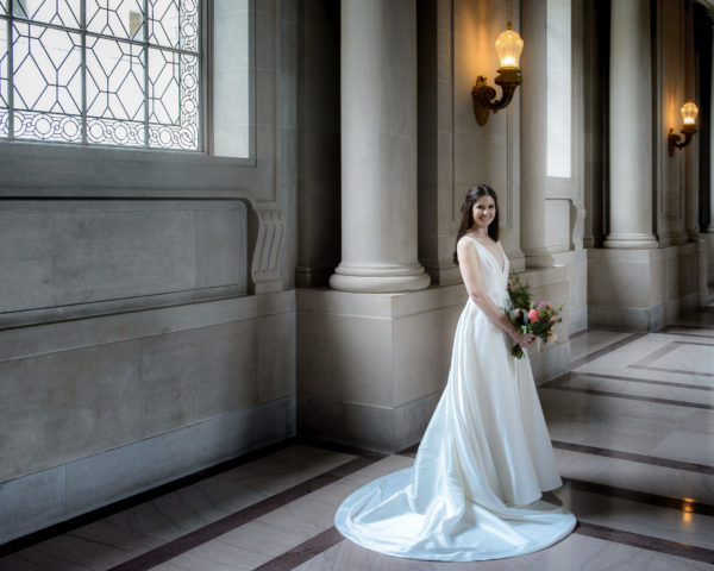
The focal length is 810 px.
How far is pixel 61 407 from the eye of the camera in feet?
16.5

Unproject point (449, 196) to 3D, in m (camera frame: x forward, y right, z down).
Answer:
(7.49, 0.85, -0.82)

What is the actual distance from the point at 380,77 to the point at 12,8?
276 cm

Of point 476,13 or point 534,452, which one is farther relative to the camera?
point 476,13

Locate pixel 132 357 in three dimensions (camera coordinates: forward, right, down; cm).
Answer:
(547, -151, 49)

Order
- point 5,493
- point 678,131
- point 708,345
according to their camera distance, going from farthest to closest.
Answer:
point 678,131 → point 708,345 → point 5,493

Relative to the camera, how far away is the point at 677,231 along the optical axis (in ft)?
48.8

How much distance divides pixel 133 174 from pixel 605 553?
3.79 m

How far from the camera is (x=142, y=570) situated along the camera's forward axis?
4.34 metres

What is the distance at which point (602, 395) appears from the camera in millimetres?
8453

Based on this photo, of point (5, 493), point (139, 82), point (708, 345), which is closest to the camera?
point (5, 493)

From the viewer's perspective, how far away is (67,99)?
5395mm

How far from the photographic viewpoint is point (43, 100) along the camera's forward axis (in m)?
5.25

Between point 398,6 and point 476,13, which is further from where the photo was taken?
point 476,13

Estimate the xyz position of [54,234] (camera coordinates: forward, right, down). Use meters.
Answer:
(5.02, -1.87, -0.31)

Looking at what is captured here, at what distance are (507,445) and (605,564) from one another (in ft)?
3.30

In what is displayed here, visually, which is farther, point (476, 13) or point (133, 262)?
point (476, 13)

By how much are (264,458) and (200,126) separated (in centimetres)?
266

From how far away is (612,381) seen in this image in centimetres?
912

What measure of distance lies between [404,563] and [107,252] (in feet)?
8.97

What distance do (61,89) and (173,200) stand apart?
1042 millimetres

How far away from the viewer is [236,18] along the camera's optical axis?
21.0ft

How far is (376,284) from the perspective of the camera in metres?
6.58
